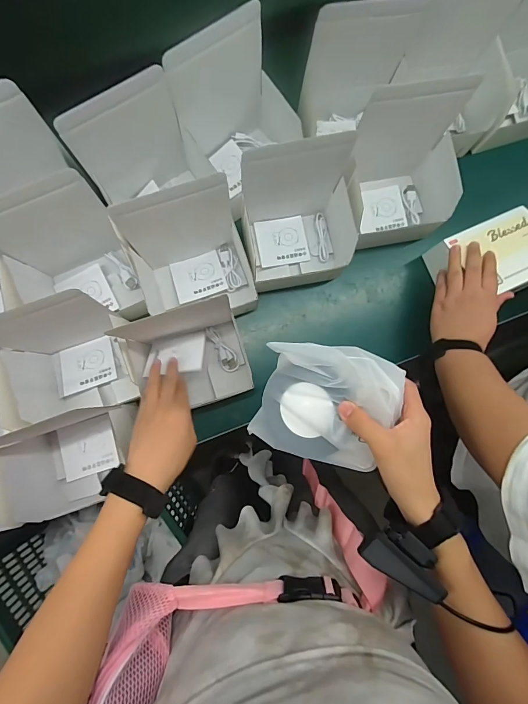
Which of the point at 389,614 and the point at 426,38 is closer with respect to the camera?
the point at 389,614

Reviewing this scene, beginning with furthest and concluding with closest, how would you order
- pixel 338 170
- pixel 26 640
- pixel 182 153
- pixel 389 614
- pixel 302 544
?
pixel 182 153 > pixel 338 170 > pixel 302 544 > pixel 389 614 > pixel 26 640

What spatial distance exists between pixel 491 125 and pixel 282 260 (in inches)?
15.23

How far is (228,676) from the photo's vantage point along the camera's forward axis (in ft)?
0.876

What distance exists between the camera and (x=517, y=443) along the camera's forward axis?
33.0 centimetres

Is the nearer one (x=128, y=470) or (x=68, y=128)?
(x=128, y=470)

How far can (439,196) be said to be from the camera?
561 mm

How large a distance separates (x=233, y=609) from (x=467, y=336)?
44.4cm

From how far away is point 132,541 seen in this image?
0.341 meters

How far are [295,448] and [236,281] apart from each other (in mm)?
296

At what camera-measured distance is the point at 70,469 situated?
53.9 cm

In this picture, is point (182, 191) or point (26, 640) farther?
point (182, 191)

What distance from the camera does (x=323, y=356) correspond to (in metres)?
0.360

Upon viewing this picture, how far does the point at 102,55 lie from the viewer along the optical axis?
2.326ft

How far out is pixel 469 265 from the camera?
52.5cm

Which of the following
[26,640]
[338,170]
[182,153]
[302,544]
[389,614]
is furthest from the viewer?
[182,153]

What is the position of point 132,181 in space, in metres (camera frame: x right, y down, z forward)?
(-0.203, -0.263, 0.548)

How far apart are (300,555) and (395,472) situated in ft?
0.514

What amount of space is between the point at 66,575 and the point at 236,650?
165 mm

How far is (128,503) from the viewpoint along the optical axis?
351mm

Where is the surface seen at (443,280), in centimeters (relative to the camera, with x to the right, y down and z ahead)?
(27.4, -10.9, 54.0)

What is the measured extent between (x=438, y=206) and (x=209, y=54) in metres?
0.393

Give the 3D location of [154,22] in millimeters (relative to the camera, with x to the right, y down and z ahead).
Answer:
(-221, -665, 715)
